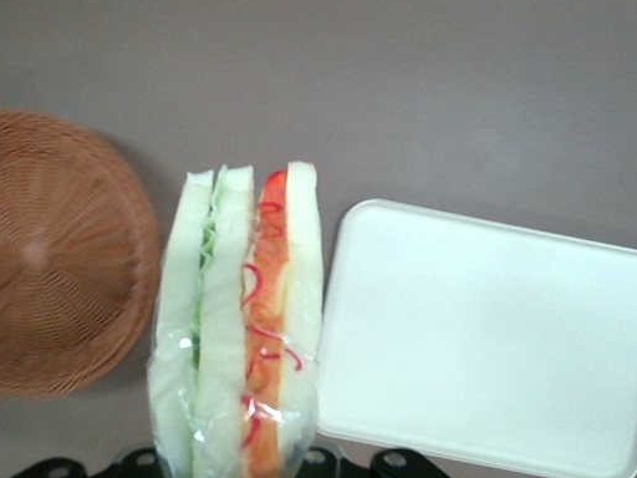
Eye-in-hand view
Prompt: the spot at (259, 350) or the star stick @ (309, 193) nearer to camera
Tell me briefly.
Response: The camera can't see the star stick from here.

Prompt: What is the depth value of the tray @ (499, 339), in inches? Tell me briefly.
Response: From the viewpoint of this photo, the tray @ (499, 339) is 21 inches away.

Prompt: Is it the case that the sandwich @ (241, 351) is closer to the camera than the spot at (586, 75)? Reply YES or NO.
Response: YES

